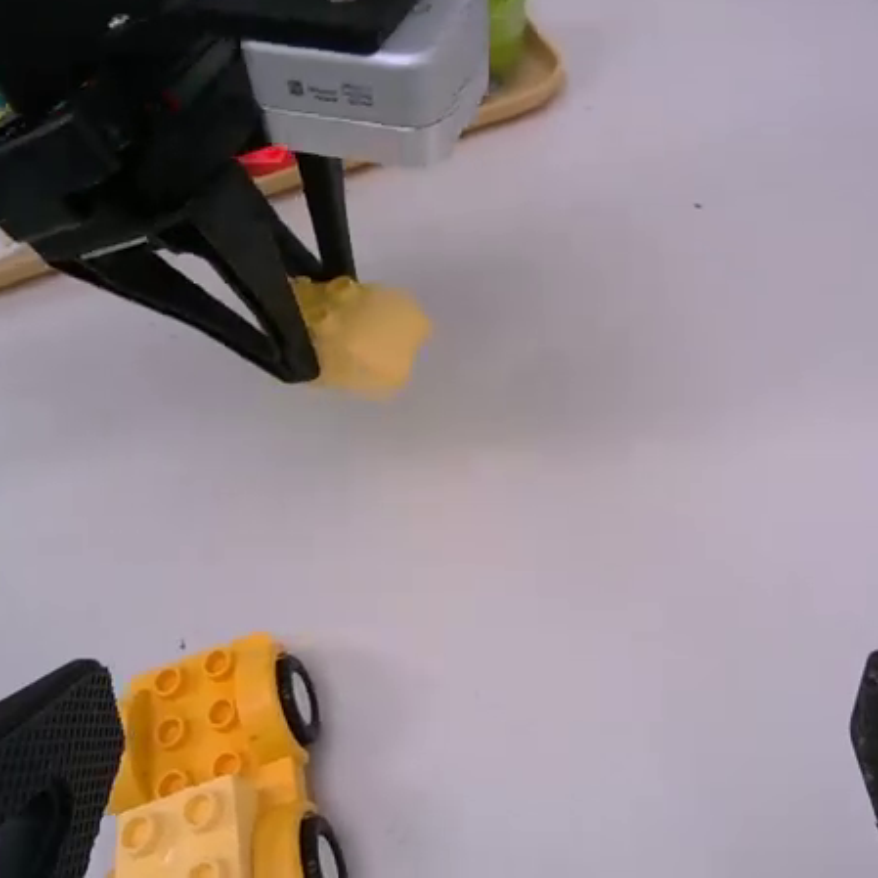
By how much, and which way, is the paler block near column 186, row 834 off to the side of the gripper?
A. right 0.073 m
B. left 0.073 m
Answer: B.
